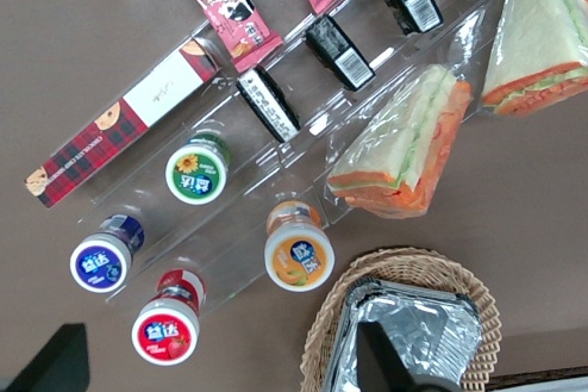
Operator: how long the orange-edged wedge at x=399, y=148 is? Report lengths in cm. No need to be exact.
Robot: around 15 cm
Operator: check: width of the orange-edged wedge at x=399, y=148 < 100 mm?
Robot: yes
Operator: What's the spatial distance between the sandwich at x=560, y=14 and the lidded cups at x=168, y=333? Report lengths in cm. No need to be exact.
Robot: 38 cm
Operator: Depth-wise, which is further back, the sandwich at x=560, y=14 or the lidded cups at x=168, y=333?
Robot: The lidded cups sits farther back.
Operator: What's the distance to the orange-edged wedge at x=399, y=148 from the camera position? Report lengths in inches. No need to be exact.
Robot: That's 13 in.
